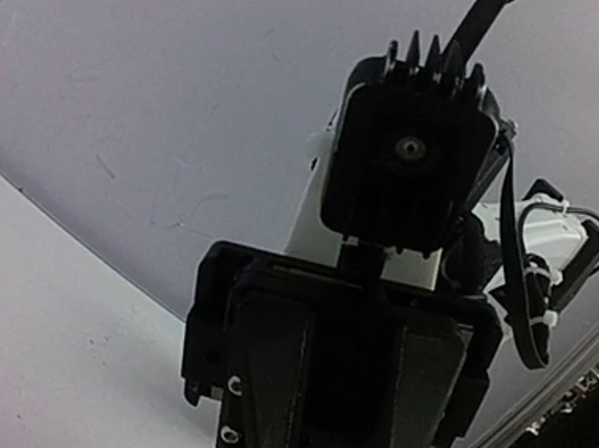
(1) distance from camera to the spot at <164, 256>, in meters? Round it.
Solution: roughly 0.79 m
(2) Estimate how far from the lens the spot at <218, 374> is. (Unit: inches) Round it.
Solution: roughly 7 in
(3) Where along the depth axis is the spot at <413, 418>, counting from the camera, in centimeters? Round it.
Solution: roughly 13 cm
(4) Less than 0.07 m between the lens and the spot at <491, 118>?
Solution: no
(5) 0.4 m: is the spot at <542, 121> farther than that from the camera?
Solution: yes
